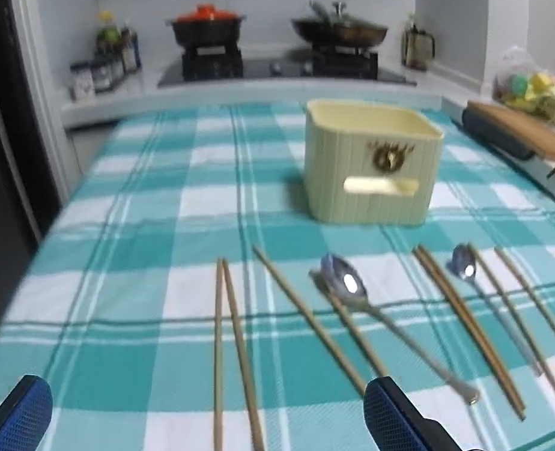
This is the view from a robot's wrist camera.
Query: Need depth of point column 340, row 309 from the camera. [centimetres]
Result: approximately 33.5 cm
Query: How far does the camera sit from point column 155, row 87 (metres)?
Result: approximately 0.909 m
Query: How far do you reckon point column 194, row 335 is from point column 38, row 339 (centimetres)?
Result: approximately 15.4 cm
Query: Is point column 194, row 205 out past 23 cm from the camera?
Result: yes
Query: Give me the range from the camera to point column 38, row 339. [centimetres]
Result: approximately 28.5 cm
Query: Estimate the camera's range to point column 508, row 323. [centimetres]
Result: approximately 32.6 cm
